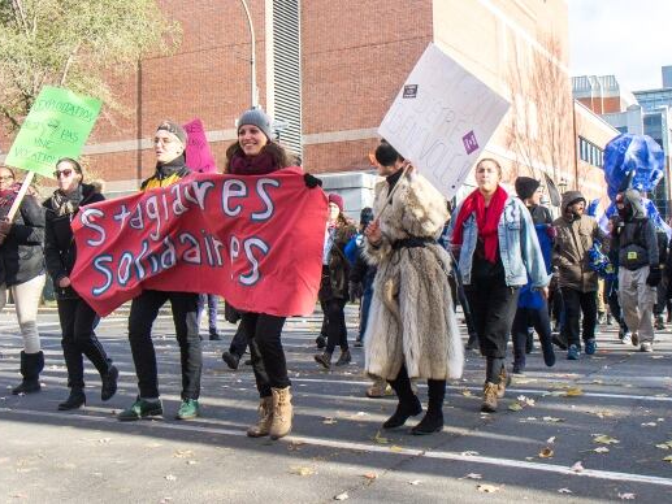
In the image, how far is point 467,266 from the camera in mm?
5915

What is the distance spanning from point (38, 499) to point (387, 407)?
2.88 meters

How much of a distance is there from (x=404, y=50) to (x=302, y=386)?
25429 millimetres

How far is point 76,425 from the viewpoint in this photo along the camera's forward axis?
224 inches

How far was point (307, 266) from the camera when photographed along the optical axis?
500 cm

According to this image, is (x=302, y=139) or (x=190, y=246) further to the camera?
(x=302, y=139)

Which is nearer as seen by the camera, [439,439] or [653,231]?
[439,439]

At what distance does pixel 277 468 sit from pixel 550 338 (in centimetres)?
421

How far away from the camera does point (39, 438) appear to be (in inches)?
208

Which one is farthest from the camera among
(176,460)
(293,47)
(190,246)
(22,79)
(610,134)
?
(610,134)

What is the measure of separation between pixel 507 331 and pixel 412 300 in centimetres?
106

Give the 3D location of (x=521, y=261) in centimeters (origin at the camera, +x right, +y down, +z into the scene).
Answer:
(142, 7, 588)

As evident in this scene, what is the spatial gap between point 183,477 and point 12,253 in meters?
3.51

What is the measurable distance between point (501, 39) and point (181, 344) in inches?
1371

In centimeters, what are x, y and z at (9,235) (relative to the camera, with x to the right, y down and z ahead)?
(-279, -14, 692)

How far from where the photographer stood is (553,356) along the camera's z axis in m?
7.84

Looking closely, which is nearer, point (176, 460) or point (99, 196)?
point (176, 460)

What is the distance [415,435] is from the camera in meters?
5.04

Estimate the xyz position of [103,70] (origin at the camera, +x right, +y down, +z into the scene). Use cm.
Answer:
(-992, -776, 3422)

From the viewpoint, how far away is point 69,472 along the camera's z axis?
443 centimetres

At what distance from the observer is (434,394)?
5.17 m

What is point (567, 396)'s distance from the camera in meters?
6.32

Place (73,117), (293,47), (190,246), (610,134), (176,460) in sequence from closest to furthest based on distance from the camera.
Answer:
(176,460), (190,246), (73,117), (293,47), (610,134)
